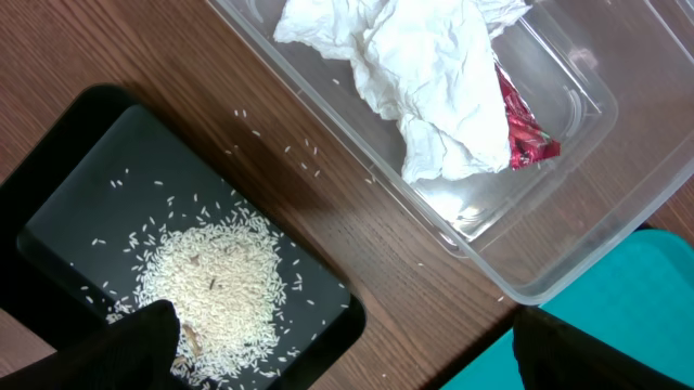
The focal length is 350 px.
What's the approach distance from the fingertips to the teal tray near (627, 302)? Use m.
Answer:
0.178
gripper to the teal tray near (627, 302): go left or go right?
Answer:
right
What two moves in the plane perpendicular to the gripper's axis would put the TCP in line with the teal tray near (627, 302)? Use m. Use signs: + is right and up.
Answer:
0.261, -0.160
